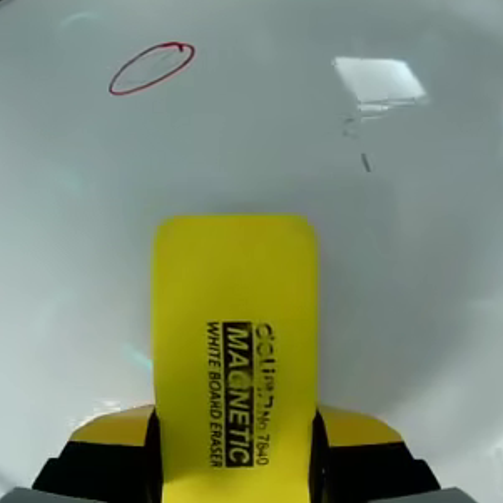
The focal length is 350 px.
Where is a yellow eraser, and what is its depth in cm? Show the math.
Location: (233, 276)
Opposite edges: (154, 379), (315, 379)
Apparent size = 315 - 154 = 161 px
Real size: about 4.4 cm
Depth = focal length * real size / apparent size = 350 * 4.4 / 161 = 9.6 cm
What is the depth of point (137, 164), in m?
0.14
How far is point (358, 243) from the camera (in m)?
0.13
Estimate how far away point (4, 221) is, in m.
0.14
